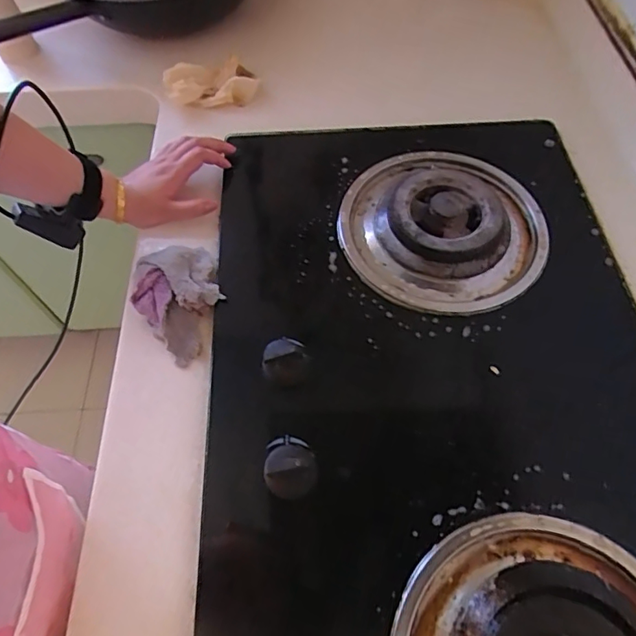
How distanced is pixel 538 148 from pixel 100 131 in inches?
25.32

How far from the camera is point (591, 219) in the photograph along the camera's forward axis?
578mm

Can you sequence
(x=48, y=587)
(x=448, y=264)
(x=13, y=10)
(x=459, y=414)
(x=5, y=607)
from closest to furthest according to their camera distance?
(x=5, y=607) → (x=48, y=587) → (x=459, y=414) → (x=448, y=264) → (x=13, y=10)

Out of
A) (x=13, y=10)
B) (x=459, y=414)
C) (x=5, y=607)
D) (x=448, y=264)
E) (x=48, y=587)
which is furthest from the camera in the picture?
(x=13, y=10)

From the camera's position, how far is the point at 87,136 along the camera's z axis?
2.527 feet

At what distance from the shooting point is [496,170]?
1.974 ft

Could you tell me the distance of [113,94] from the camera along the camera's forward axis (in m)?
0.76

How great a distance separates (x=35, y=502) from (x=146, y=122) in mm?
580

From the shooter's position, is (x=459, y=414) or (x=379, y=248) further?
(x=379, y=248)

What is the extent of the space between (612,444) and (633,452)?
16 mm

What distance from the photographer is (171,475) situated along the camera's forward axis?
17.18 inches

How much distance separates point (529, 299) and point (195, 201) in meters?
0.37

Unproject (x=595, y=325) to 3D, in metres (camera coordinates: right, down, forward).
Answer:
(0.266, 0.006, 0.485)

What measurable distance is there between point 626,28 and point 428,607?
31.72 inches

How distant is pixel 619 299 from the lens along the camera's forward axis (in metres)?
0.50

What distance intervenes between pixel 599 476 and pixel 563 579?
9.4 centimetres

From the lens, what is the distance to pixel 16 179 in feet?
1.59

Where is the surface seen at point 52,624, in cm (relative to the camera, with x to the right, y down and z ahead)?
(-20.3, 23.3, 39.3)

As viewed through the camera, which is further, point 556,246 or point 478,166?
point 478,166

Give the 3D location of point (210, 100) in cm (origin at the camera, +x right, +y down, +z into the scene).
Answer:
(-14.8, -29.8, 67.2)

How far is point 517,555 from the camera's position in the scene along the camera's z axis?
0.40m

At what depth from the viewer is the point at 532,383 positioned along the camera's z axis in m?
0.46

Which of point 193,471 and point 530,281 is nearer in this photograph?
point 193,471
